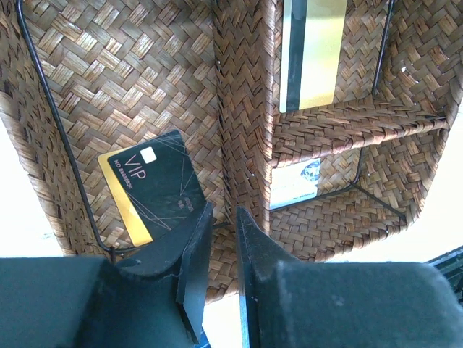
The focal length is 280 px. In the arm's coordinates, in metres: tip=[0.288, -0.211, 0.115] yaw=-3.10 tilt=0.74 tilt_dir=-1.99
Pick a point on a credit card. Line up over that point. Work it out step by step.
Credit card: pixel (155, 173)
Spot straight below the gripper: (184, 178)
Gap right in the image: about -0.023 m
Gap up in the image: about 0.006 m
Image right, in the arm's axes = (cos(yaw), sin(yaw)) = (cos(-3.10), sin(-3.10)) = (-0.999, -0.042)
Image up, in the arm's axes = (-sin(yaw), cos(yaw)) = (0.042, -0.999)
Move = gap right * image right + gap up * image up = -0.023 * (-0.999, -0.042) + 0.006 * (0.042, -0.999) = (0.023, -0.005) m
New position = tip + move = (0.288, -0.211) + (0.023, -0.005) = (0.311, -0.216) m
Length of the move = sqrt(0.023^2 + (-0.005)^2) = 0.024 m
Lined up before moving (within 0.02 m)? 0.024 >= 0.02, so no
